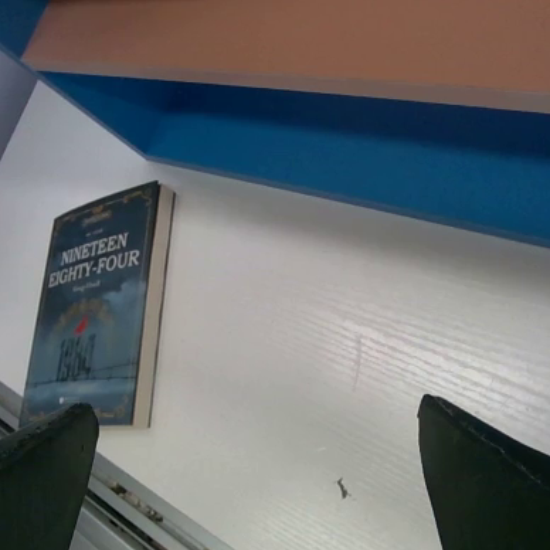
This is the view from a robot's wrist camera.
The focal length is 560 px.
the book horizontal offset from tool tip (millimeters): left 142
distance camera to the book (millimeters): 459
